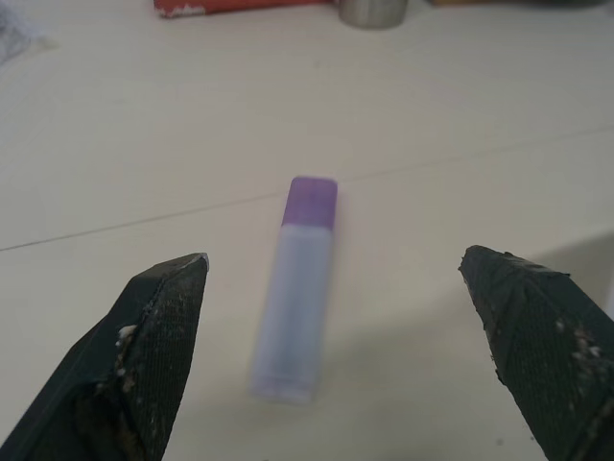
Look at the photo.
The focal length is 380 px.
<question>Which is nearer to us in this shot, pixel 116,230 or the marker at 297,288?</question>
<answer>marker at 297,288</answer>
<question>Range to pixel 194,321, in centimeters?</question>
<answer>9.1</answer>
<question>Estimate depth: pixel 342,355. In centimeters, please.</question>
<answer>16.6</answer>
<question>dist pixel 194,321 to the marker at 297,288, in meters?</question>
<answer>0.097</answer>
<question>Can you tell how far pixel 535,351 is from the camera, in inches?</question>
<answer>2.8</answer>
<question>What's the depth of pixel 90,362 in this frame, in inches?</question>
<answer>2.3</answer>
